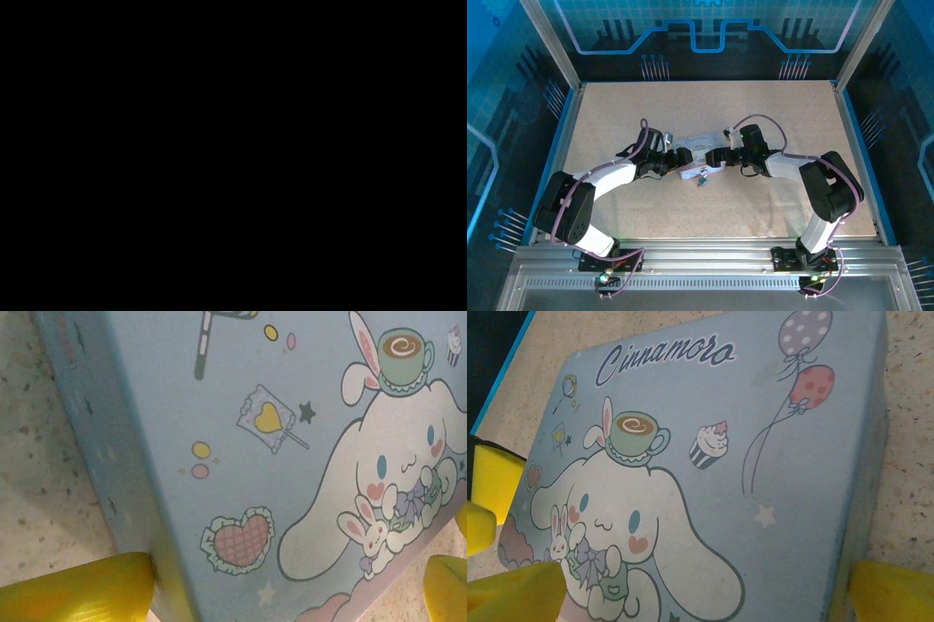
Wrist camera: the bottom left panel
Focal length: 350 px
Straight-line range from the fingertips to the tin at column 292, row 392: 4.8 centimetres.
